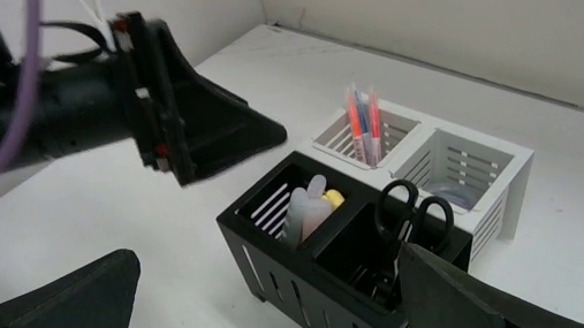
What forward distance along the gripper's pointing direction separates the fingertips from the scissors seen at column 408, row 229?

12.8 cm in the pointing direction.

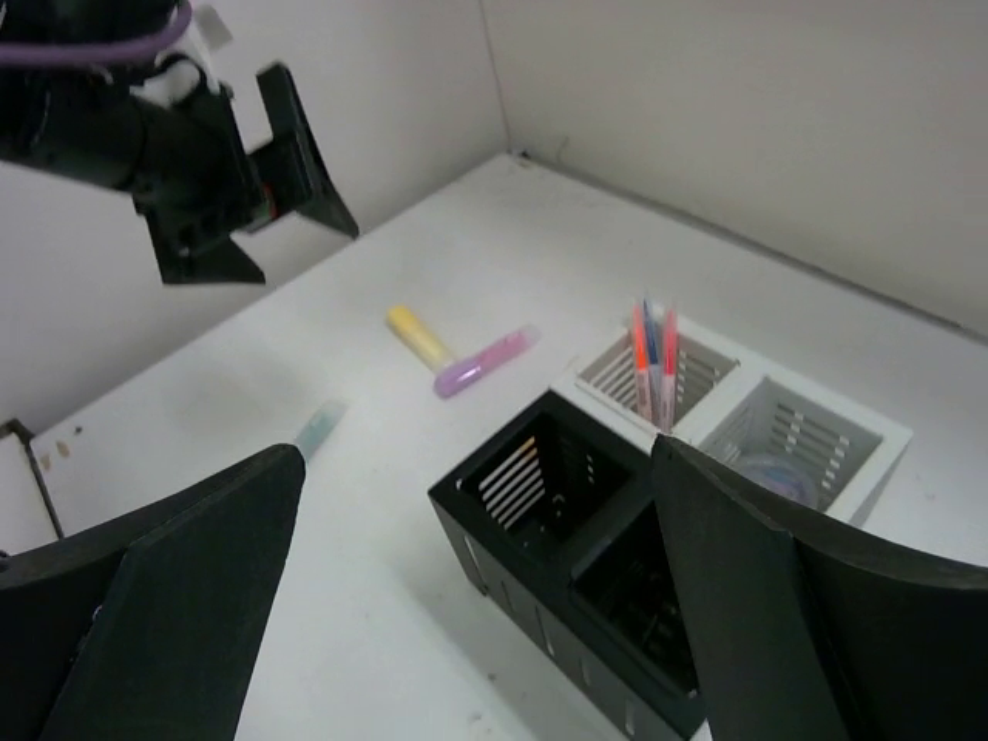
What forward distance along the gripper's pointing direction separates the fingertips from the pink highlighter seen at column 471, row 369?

30.1 cm in the pointing direction.

